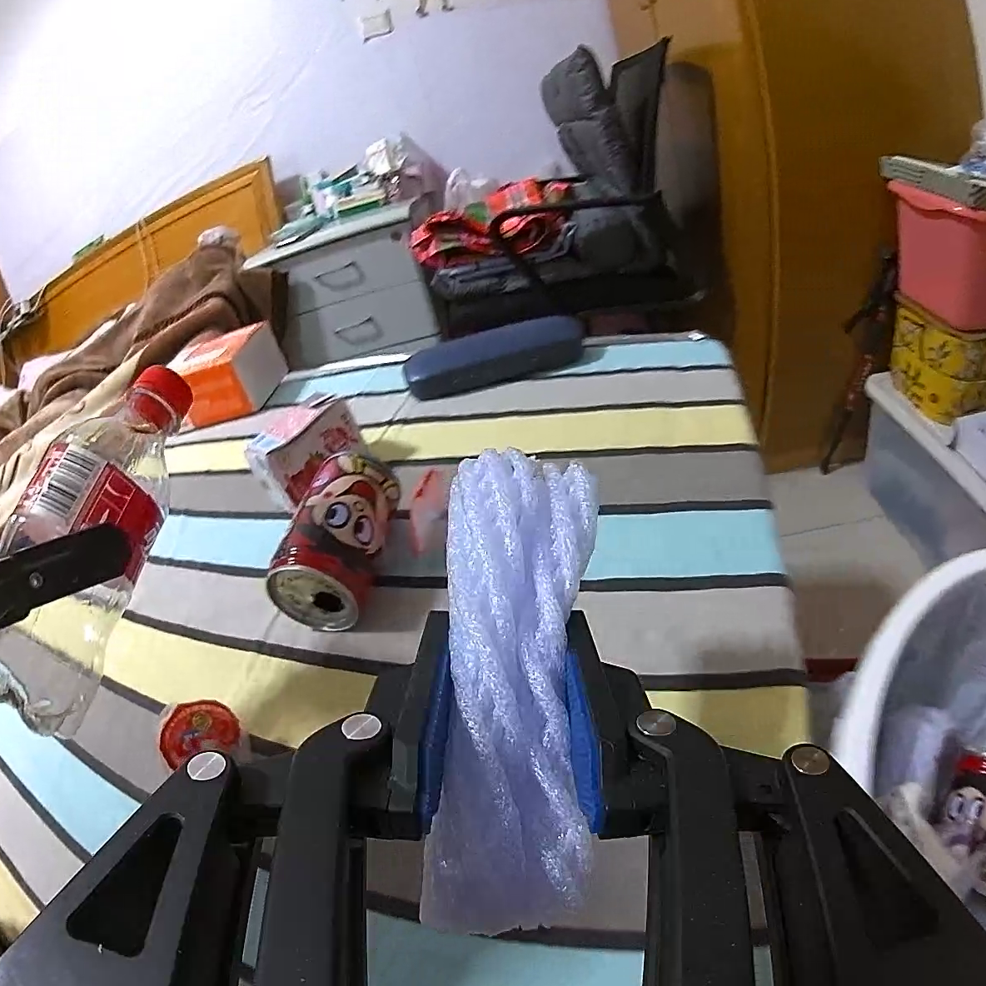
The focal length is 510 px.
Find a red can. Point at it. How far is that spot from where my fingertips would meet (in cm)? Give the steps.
Where the fingertips would meet: at (500, 643), depth ≈ 12.9 cm
Red can: at (323, 567), depth ≈ 21.5 cm
Forward = object depth - fingertip depth = 21.5 - 12.9 = 8.6 cm
Right of the fingertips ≈ -7.7 cm
Down from the fingertips ≈ -0.8 cm
Distance = sqrt(forward^2 + right^2 + down^2) = sqrt(8.6^2 + (-7.7)^2 + (-0.8)^2) = 11.6 cm
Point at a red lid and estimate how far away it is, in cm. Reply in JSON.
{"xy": [166, 383], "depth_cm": 18.0}
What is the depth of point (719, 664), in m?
0.19
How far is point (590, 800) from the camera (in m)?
0.07
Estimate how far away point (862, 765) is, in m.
0.12
